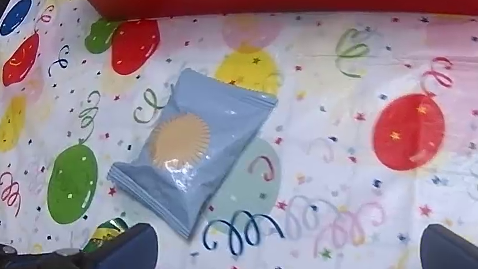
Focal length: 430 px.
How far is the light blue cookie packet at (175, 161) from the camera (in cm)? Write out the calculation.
Actual size ≈ 8.2 cm
Edge pixels: (146, 206), (227, 84)
Size in pixels = sqrt((227 - 146)^2 + (206 - 84)^2) = 146 px
Distance from the camera = focal length * actual size / size in pixels = 430 * 8.2 / 146 = 24.2 cm
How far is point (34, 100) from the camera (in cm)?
28.6
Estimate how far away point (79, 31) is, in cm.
30.6
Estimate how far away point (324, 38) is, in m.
0.24
